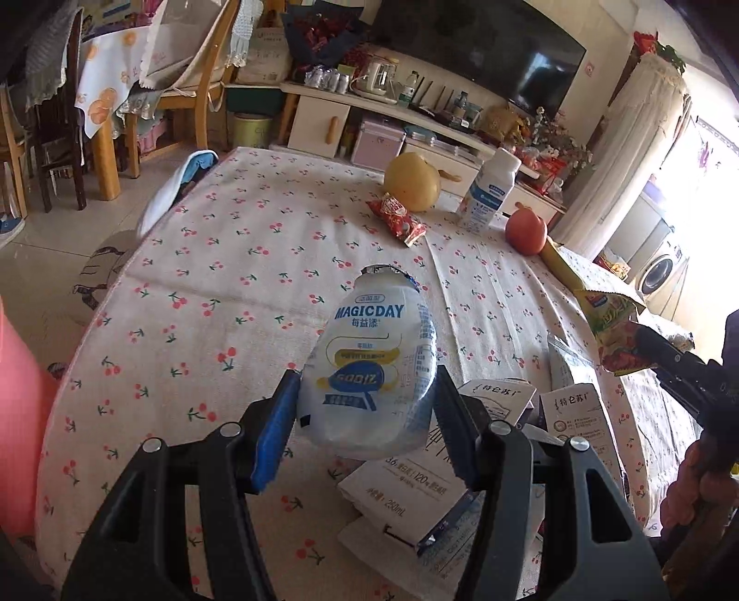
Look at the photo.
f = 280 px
the depth at the surface at <455, 135> in centimeters? Answer: 119.0
I want to know how far the surface at <171, 127> is from the camera. Answer in centimeters. Answer: 119.0
Determine whether the surface at <374, 352> or the surface at <495, 128> is closer to the camera. Answer: surface at <374, 352>
What's the distance from my viewpoint to the cartons near <423, 489> in centimeters? Answer: 10.7
